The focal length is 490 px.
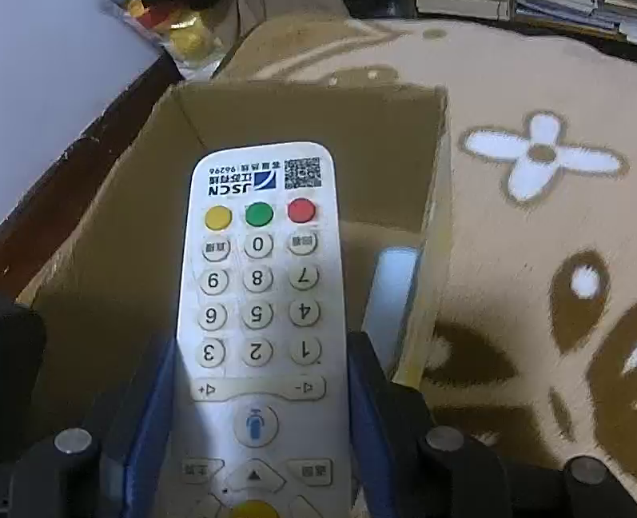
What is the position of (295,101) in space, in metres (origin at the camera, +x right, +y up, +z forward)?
(-0.010, 0.074, 0.225)

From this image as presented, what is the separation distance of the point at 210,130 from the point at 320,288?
6.83 inches

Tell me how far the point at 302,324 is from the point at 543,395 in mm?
168

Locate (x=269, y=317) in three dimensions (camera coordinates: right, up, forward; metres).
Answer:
(-0.011, -0.014, 0.113)

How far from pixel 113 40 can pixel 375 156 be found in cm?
106.1

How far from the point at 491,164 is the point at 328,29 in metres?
0.260

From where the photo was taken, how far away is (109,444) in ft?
0.246

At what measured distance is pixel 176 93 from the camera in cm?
23.8

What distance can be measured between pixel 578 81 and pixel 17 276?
1.167m

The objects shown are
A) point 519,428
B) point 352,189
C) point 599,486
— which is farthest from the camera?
point 352,189

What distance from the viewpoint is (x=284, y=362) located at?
108 millimetres

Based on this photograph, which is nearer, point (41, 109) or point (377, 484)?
point (377, 484)

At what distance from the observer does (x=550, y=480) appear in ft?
0.244

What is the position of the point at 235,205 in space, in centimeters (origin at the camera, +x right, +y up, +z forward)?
(-2.2, 1.4, 12.6)

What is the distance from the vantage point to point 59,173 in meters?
1.046

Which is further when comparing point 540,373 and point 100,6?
point 100,6

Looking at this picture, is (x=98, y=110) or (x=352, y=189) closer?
(x=352, y=189)

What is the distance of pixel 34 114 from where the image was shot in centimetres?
94.3

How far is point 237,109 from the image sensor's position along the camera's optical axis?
0.240 meters

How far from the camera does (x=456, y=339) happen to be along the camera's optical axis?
24.8 centimetres

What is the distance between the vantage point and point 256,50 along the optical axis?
0.481 meters

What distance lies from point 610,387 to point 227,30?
102.3cm

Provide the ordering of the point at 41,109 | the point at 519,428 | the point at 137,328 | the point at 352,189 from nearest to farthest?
1. the point at 519,428
2. the point at 137,328
3. the point at 352,189
4. the point at 41,109
